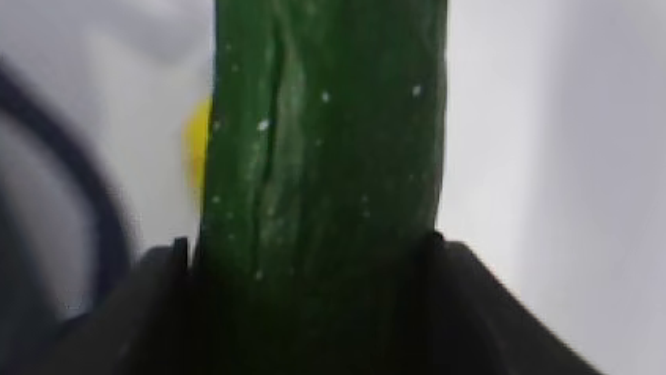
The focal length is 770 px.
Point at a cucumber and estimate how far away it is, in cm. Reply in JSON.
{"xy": [329, 92], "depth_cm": 10.0}
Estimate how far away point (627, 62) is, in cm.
29.3
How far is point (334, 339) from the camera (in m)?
0.104
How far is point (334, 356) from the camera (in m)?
0.104
